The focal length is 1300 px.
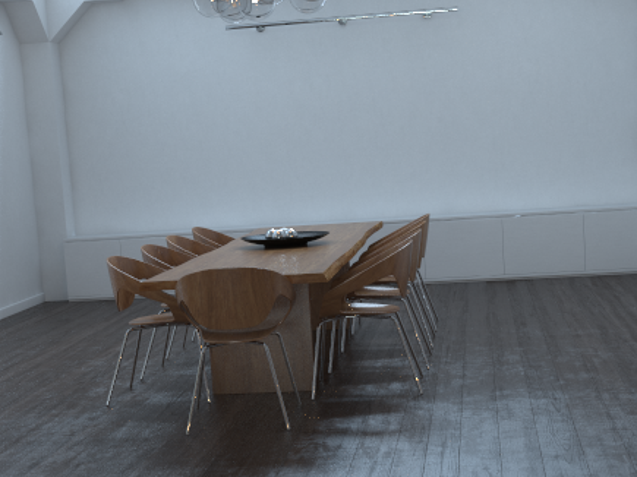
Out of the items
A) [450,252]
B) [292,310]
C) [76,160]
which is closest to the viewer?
[292,310]

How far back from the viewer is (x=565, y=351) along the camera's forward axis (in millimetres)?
8198

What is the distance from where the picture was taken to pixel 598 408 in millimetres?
6504

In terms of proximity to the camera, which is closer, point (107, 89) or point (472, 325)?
point (472, 325)

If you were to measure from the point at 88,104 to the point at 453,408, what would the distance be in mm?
7375

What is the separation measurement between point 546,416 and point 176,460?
72.8 inches

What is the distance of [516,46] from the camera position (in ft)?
41.1

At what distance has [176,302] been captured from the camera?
7.21 meters

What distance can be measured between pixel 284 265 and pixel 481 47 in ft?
19.7

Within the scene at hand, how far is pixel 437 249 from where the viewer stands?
40.4ft

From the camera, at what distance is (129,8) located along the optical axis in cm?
1294

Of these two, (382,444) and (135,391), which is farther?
(135,391)

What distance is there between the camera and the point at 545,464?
18.0 ft

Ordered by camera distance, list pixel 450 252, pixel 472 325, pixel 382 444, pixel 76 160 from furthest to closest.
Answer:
pixel 76 160
pixel 450 252
pixel 472 325
pixel 382 444

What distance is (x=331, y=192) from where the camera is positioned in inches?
506

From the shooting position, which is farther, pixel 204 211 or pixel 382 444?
pixel 204 211

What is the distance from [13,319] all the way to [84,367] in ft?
10.3

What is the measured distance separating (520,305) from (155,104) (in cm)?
449

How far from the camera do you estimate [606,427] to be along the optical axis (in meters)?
6.08

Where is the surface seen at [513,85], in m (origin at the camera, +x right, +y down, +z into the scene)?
(1.85, -1.44, 12.56)

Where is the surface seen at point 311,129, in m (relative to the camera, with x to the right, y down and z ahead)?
(-0.08, -1.06, 12.82)

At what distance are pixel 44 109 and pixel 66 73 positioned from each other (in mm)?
480

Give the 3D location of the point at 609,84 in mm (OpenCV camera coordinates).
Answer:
(2734, -1441, 12458)
